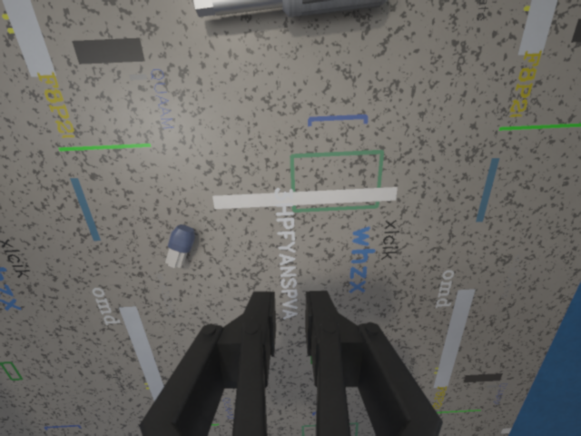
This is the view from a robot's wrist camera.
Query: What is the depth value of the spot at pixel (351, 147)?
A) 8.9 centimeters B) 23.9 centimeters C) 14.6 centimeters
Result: C) 14.6 centimeters
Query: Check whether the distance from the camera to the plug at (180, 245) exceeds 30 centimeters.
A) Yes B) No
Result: B) No
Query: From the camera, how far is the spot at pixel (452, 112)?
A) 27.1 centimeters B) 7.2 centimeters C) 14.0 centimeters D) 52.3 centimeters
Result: C) 14.0 centimeters
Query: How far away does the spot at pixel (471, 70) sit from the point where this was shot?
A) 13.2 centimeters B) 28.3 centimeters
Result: A) 13.2 centimeters
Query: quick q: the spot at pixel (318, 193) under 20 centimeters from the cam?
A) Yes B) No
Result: A) Yes
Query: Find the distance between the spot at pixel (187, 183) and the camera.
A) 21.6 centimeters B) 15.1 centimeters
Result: B) 15.1 centimeters
